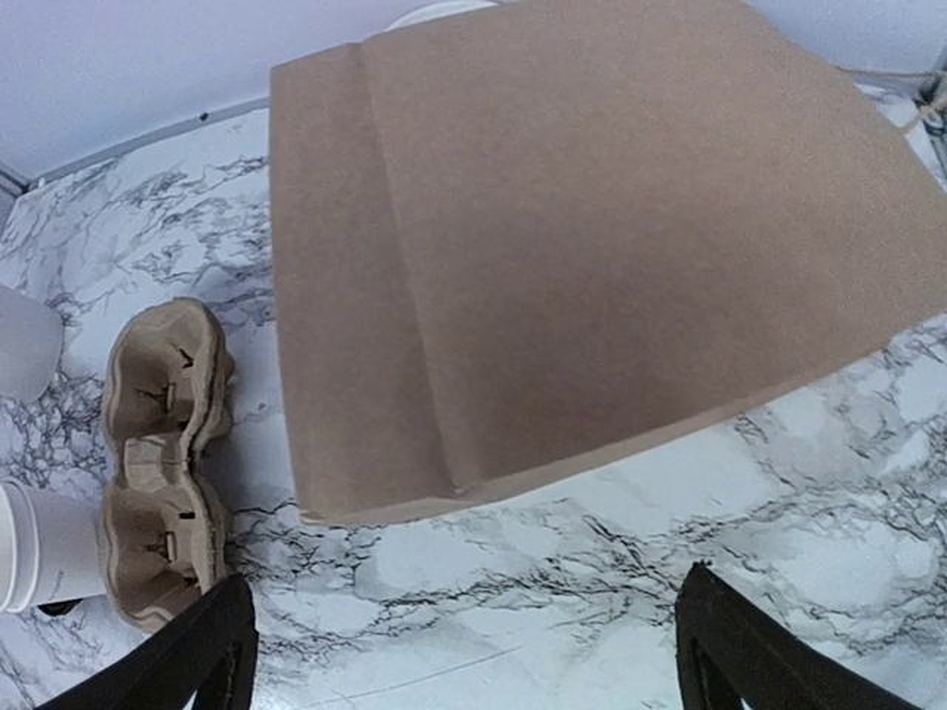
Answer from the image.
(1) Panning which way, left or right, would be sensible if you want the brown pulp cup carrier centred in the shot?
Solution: left
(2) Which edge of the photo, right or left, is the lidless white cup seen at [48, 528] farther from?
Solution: right
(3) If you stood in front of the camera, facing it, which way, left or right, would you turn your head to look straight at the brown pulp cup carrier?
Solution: right
